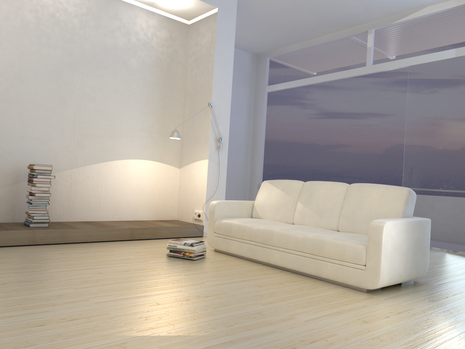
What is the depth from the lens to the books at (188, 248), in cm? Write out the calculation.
Edges: (167, 247), (206, 247)
True span across the line of sight: about 39.8 cm
Span in pixels = 206 - 167 = 39 px
Focal length: about 400 px
Depth = focal length * true span / span in pixels = 400 * 39.8 / 39 = 408.2 cm
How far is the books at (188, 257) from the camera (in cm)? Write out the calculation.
Edges: (166, 254), (205, 256)
True span across the line of sight: about 40.0 cm
Span in pixels = sqrt((205 - 166)^2 + (256 - 254)^2) = 39 px
Depth = focal length * true span / span in pixels = 400 * 40.0 / 39 = 410.3 cm
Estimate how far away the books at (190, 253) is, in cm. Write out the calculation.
Edges: (169, 252), (206, 253)
True span across the line of sight: about 37.4 cm
Span in pixels = sqrt((206 - 169)^2 + (253 - 252)^2) = 37 px
Depth = focal length * true span / span in pixels = 400 * 37.4 / 37 = 404.3 cm
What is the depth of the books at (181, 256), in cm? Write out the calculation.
Edges: (166, 254), (204, 256)
True span across the line of sight: about 38.7 cm
Span in pixels = sqrt((204 - 166)^2 + (256 - 254)^2) = 38 px
Depth = focal length * true span / span in pixels = 400 * 38.7 / 38 = 407.4 cm
